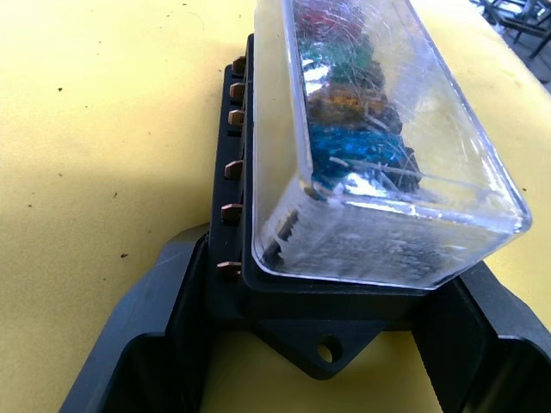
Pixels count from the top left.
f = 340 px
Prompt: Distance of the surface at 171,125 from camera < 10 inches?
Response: Yes.

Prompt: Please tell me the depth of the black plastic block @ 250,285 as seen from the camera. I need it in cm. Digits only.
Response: 6.3

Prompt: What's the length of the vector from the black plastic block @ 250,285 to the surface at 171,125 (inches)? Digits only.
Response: 3.3

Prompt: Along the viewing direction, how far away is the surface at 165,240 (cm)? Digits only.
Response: 9.6

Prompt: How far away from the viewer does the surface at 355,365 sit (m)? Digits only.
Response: 0.082

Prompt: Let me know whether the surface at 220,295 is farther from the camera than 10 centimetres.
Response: No.

